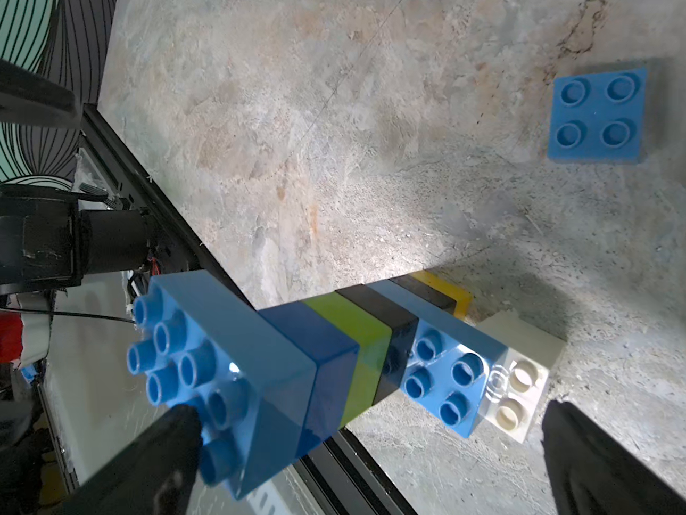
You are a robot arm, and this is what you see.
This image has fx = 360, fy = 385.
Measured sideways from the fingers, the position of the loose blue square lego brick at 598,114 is 9.0cm to the right.
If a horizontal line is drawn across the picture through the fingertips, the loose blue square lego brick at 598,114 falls above it.
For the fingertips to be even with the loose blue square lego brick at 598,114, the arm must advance 8.1cm.
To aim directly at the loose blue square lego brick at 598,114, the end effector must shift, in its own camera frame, up.
